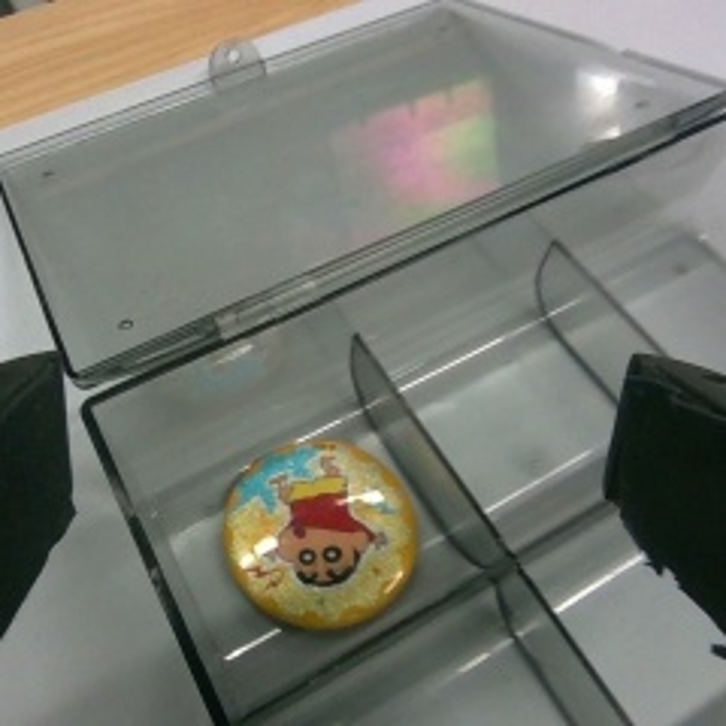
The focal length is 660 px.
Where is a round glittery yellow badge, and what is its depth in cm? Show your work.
Location: (319, 518)
Endpoints: (225, 535), (415, 535)
Span in the image = 415 - 225 = 190 px
Physical span ≈ 4.3 cm
Distance = focal length · physical span / span in the image = 660 · 4.3 / 190 = 14.9 cm
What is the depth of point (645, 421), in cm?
8.7
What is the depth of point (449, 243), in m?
0.150
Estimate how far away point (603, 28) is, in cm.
25.0
